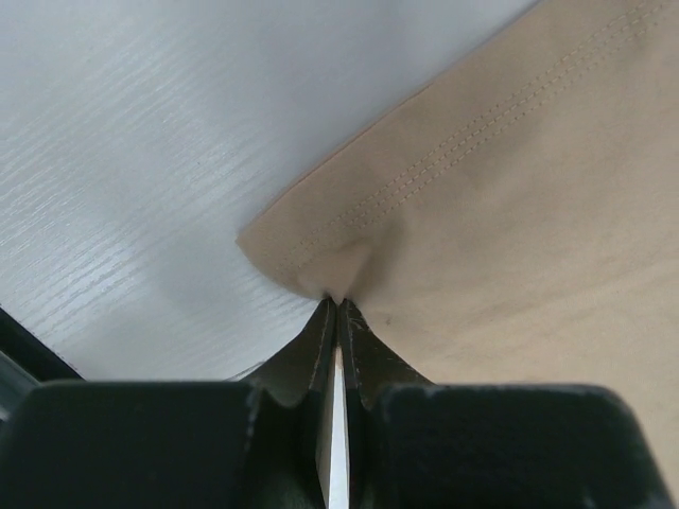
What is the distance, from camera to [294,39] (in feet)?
0.364

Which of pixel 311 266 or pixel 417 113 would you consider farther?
pixel 311 266

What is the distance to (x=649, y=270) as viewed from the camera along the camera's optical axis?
0.488 ft

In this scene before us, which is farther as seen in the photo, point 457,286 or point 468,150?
point 457,286

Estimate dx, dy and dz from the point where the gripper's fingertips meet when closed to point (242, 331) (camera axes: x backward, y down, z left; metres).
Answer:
(-0.004, 0.009, 0.033)

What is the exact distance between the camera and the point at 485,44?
11.4 cm

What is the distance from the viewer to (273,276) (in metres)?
0.143

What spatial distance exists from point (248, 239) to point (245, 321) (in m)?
0.033

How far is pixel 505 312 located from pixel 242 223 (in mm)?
102

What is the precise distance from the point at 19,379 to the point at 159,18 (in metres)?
0.144

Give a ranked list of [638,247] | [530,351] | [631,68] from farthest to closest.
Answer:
[530,351]
[638,247]
[631,68]

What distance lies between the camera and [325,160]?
0.127 m

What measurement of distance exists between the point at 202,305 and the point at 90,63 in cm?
8.0

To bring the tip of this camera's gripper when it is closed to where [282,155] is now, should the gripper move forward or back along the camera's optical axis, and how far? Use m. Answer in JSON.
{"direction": "back", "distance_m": 0.025}

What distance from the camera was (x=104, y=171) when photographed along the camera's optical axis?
0.124 meters

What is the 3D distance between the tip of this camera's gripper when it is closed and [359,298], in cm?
1.1

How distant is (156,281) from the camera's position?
14.2 cm

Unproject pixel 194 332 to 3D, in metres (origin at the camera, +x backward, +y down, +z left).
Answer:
(-0.153, 0.027, 0.052)

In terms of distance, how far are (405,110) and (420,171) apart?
0.019m

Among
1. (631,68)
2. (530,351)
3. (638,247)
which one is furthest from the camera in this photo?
(530,351)

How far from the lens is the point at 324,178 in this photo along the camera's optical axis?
13.0 centimetres

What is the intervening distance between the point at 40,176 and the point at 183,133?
46 millimetres

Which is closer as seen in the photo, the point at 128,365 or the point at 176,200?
the point at 176,200

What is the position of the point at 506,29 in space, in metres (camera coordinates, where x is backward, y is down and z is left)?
(-0.113, -0.064, -0.047)

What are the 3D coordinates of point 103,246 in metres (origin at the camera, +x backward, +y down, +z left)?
(-0.136, -0.004, 0.076)

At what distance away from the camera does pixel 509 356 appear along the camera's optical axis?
0.549 feet

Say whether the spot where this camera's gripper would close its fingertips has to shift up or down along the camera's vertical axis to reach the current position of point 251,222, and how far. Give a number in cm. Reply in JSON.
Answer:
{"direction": "up", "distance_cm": 2.9}
